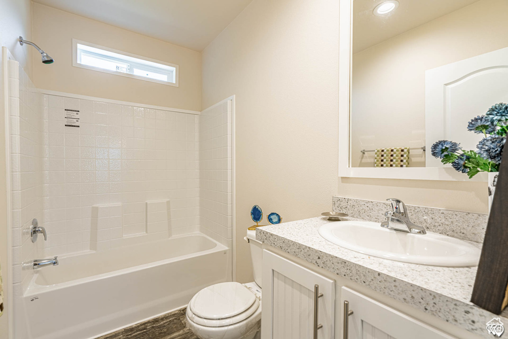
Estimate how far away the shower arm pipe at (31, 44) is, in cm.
171.5
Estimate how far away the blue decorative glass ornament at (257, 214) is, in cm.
198.0
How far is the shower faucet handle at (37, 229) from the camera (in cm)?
182.7
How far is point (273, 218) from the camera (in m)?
1.739
